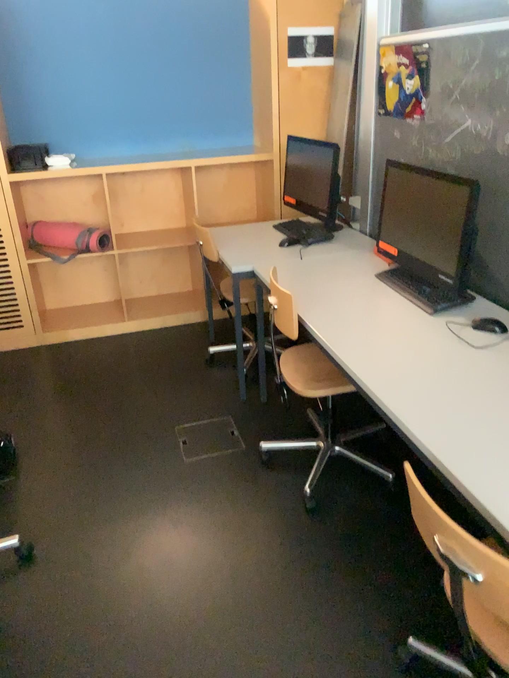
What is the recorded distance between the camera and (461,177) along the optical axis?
2125 millimetres

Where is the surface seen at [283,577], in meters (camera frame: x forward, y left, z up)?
(1.88, -0.10, -0.82)

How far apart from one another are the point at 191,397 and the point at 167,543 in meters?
1.04

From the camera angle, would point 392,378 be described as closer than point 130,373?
Yes

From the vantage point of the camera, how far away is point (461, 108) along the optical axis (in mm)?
2113

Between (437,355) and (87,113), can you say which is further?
(87,113)

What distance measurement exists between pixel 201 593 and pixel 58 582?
1.61 feet

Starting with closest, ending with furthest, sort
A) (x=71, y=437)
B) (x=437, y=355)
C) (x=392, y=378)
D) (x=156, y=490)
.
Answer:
(x=392, y=378) < (x=437, y=355) < (x=156, y=490) < (x=71, y=437)

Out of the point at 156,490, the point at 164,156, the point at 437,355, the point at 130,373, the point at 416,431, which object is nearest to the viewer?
the point at 416,431

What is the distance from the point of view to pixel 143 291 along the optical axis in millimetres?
4117

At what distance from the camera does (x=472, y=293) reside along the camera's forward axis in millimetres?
2123

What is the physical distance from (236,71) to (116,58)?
780mm

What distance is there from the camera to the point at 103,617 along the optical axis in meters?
1.77

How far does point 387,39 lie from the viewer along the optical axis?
2.50 m

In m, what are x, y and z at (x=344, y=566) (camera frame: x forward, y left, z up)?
(1.91, -0.31, -0.80)

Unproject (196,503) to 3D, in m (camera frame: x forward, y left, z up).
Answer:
(2.23, 0.23, -0.68)

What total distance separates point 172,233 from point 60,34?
53.1 inches

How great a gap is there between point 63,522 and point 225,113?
112 inches

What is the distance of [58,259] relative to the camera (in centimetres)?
368

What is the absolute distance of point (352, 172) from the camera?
3586 mm

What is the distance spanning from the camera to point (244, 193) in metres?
4.00

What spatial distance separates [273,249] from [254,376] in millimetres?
656

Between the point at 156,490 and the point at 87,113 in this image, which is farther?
the point at 87,113
